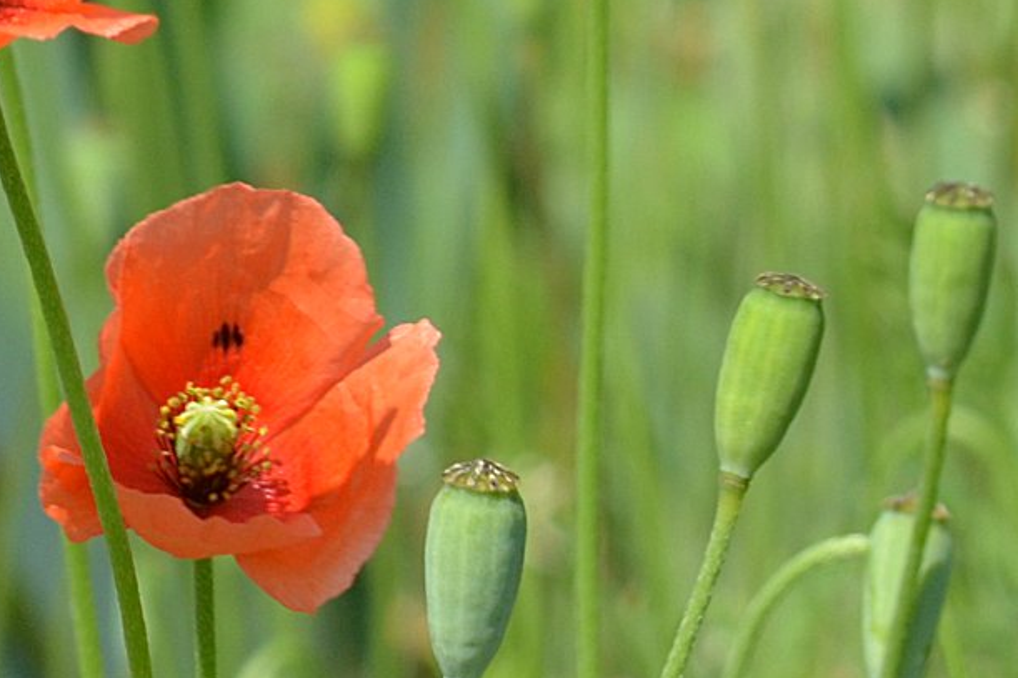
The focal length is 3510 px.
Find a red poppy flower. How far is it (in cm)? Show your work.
Pixel: (247, 395)
Edge pixels: (230, 185), (264, 588)
Size in the image = sqrt((264 - 230)**2 + (588 - 185)**2) = 404 px
Actual size ~ 3.4 cm
Depth = focal length * actual size / size in the image = 3510 * 3.4 / 404 = 29.5 cm
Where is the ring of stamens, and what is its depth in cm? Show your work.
Pixel: (210, 442)
Edge pixels: (199, 510), (222, 375)
Size in the image = sqrt((222 - 199)**2 + (510 - 375)**2) = 137 px
Actual size ~ 1.2 cm
Depth = focal length * actual size / size in the image = 3510 * 1.2 / 137 = 30.7 cm
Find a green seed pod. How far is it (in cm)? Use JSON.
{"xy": [472, 567], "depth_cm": 27.4}
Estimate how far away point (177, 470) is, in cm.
30.0
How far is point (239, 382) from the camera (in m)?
0.306
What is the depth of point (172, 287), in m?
0.298
